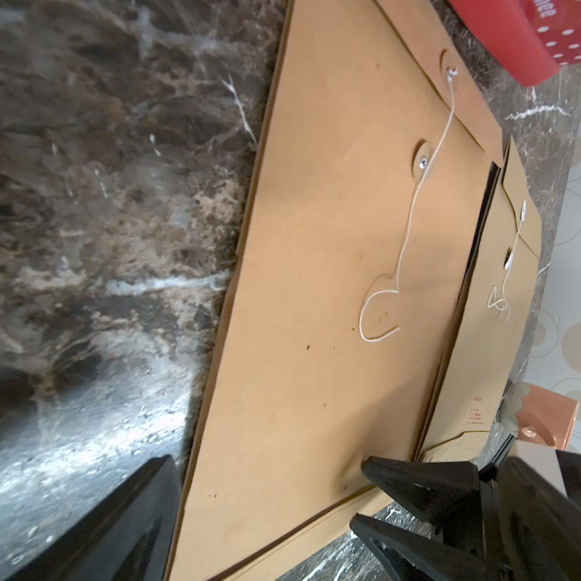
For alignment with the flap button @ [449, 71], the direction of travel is right.
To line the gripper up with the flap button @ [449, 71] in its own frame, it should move 0.079m right and 0.113m up.
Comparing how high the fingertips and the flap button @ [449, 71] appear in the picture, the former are lower.
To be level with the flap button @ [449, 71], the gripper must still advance 0.198m.
